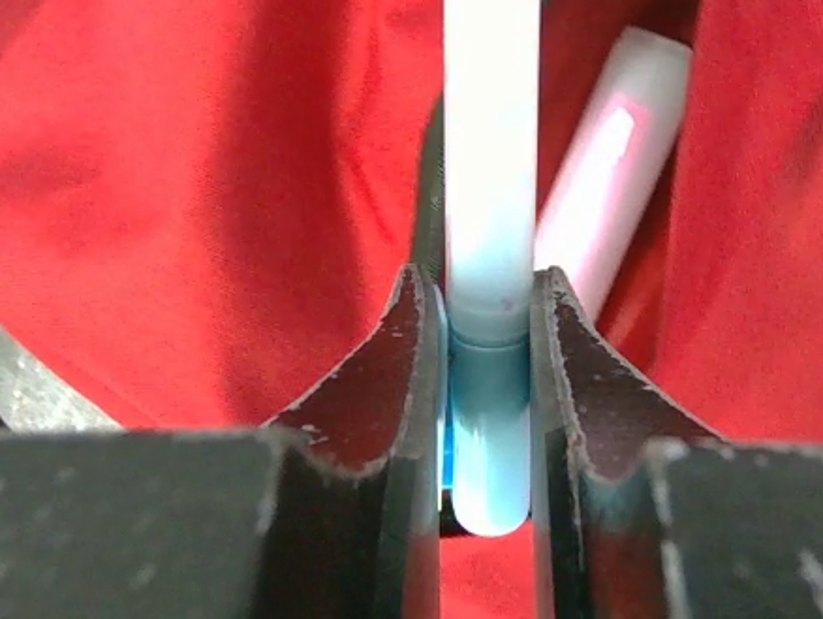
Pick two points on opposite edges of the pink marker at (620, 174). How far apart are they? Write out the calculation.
Actual span ≈ 2.4 cm
Edge pixels: (568, 152), (654, 189)
Span in pixels = sqrt((654 - 568)^2 + (189 - 152)^2) = 94 px
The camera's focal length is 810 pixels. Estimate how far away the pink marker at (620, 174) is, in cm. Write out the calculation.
Distance from the camera = focal length * actual span / span in pixels = 810 * 2.4 / 94 = 20.7 cm
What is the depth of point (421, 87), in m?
0.183
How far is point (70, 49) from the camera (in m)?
0.216
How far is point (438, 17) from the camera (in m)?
0.180
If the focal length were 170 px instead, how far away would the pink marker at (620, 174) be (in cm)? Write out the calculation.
Distance from the camera = focal length * actual span / span in pixels = 170 * 2.4 / 94 = 4.3 cm
